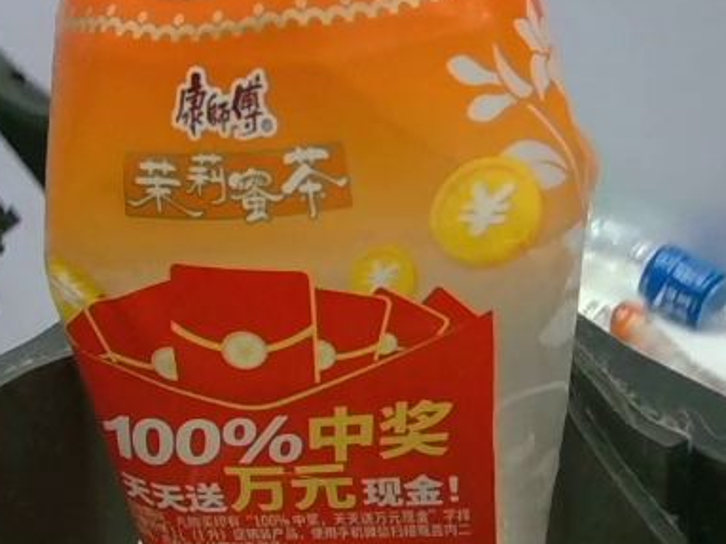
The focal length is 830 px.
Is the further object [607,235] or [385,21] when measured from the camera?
[607,235]

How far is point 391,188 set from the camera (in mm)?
75

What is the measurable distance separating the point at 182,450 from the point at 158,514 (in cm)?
1.1

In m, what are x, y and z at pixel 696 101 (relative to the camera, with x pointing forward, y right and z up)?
(0.777, 0.318, 0.163)

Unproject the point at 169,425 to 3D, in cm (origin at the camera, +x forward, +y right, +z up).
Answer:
(8.4, -2.0, -1.5)

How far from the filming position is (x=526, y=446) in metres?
0.090

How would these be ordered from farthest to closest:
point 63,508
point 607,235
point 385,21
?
point 607,235, point 63,508, point 385,21

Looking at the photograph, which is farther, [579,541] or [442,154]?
[579,541]

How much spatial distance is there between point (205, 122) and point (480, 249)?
0.091 feet

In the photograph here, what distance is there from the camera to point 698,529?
0.224 ft

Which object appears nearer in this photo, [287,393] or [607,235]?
[287,393]

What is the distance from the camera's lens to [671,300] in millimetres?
826

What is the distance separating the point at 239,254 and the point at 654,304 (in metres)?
0.830

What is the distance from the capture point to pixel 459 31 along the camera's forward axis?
0.243 feet

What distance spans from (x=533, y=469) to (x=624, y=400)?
0.012m

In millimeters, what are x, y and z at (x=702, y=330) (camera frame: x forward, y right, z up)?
(823, 334, -56)

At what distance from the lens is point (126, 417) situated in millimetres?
86

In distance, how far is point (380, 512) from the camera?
89mm

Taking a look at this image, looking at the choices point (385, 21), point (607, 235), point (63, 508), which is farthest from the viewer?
point (607, 235)

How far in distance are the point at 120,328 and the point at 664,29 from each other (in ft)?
2.604

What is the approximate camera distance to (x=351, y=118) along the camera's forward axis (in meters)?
0.073

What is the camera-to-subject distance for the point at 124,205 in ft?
0.255

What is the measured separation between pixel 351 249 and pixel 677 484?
35mm
